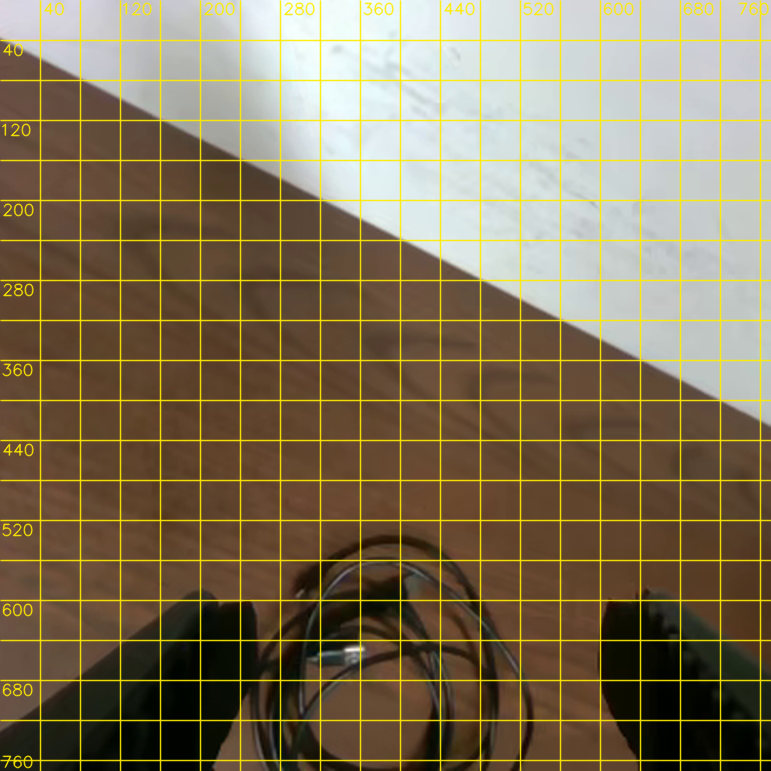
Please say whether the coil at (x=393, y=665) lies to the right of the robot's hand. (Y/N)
N
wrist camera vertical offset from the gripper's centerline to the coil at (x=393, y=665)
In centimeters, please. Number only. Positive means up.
-31.2
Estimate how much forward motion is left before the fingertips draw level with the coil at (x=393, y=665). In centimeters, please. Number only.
27.6
